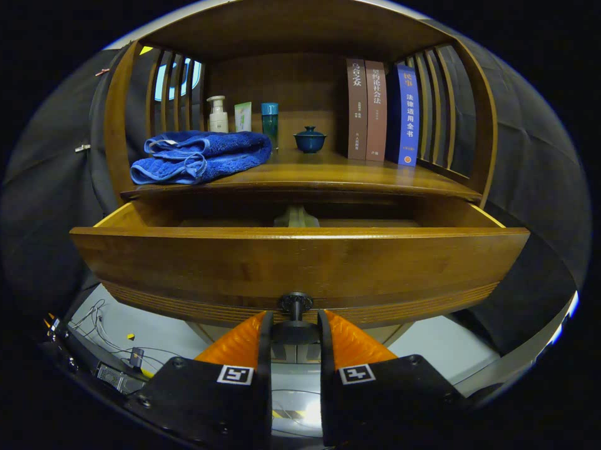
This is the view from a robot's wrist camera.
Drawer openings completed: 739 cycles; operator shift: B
(1) From the dark round knob at (295, 304), how far is pixel (332, 132)? Reply in plain English.
Solution: They're about 503 millimetres apart.
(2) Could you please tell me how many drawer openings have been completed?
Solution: 739 cycles of drawer opening have been completed.
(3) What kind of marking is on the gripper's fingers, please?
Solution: Black-and-white square markers
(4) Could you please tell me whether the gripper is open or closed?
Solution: The gripper is open, with a gap between its two fingers.
(5) I'd like to know which is nearer the camera: the spot at (330, 175) or the drawer at (299, 263). Reply in plain English.
Solution: The drawer is the nearer one.
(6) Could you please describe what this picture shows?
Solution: A gripper with orange fingers faces a wooden cabinet with a pulled-out drawer, below a shelf holding a blue towel, some bottles, a lidded pot and books.
